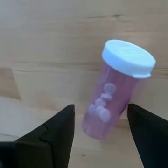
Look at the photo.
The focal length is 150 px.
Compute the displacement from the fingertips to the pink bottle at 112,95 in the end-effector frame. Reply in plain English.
Your fingertips get to the pink bottle at 112,95 if you move the hand 3 millimeters right, 19 millimeters up and 16 millimeters back.
